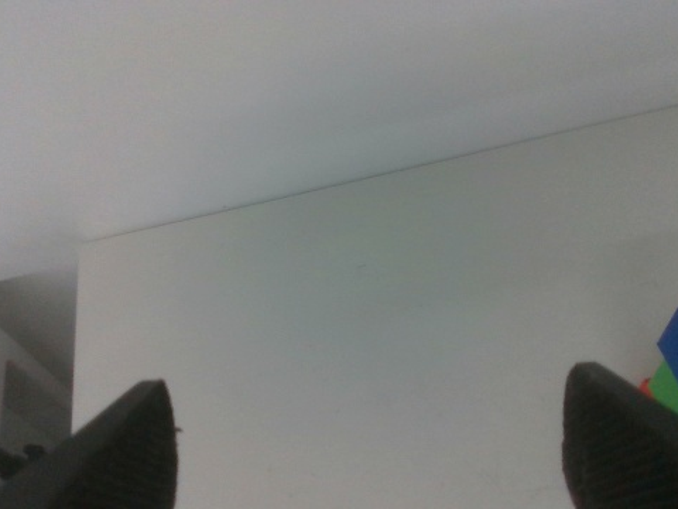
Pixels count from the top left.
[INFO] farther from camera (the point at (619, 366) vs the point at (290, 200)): the point at (290, 200)
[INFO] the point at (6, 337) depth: 710 mm
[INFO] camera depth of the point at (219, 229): 713 mm
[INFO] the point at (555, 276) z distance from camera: 602 mm
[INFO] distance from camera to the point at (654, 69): 671 mm
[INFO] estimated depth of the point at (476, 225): 654 mm
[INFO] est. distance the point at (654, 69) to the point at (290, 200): 415 mm
